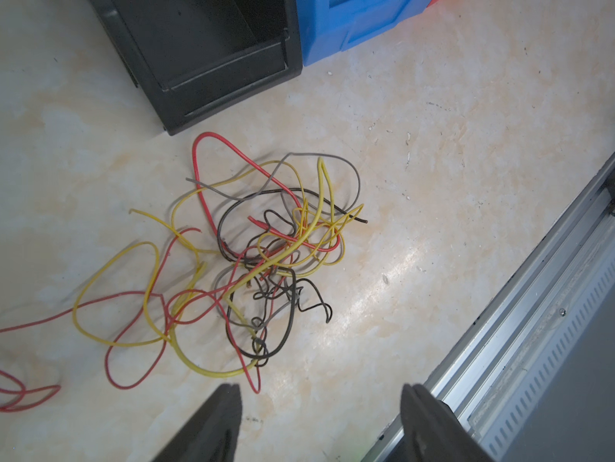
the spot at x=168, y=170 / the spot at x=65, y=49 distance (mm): 102
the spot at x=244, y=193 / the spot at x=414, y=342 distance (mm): 220
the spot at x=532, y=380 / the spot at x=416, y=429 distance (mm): 354
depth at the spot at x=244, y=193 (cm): 22.7
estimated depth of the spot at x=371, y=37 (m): 0.254
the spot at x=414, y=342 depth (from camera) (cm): 26.3
